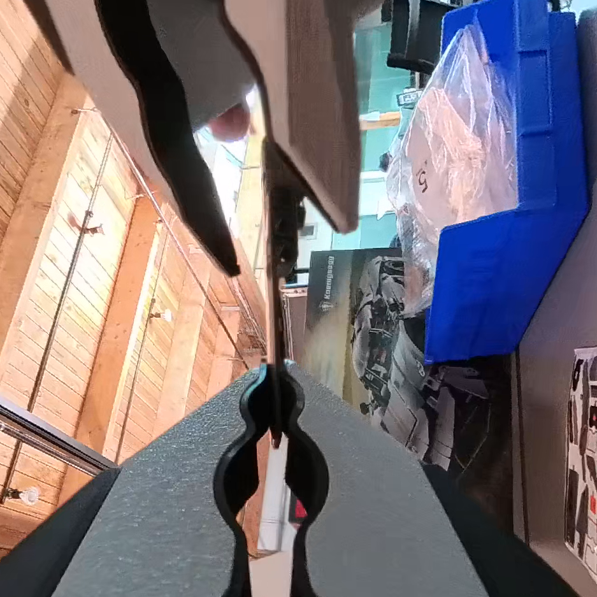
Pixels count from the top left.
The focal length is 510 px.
The distance of the blue bin at (x=514, y=220) from the thin black panel at (x=276, y=326) is about 32 cm.
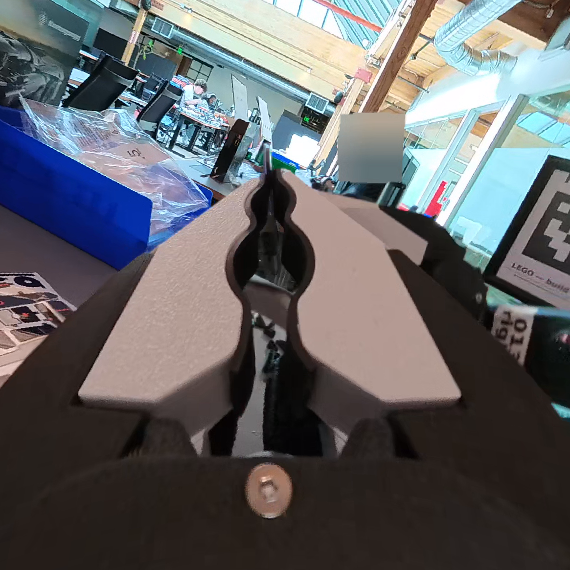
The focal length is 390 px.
The distance of the spot at pixel (x=153, y=394) from the blue bin at (x=57, y=204) is about 48 cm.
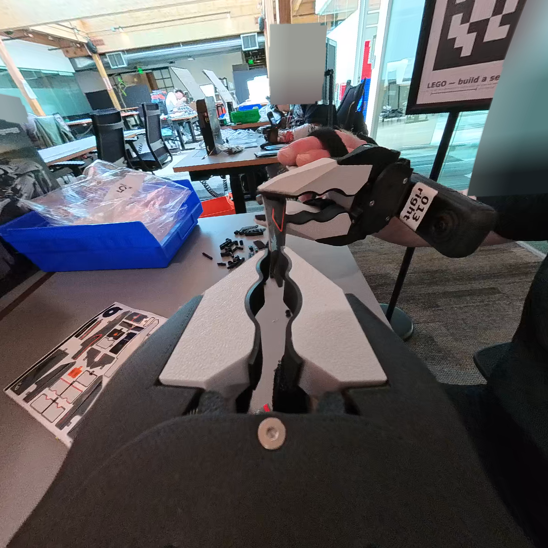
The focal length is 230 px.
The distance of the spot at pixel (x=349, y=181) from the blue bin at (x=98, y=237) is about 41 cm.
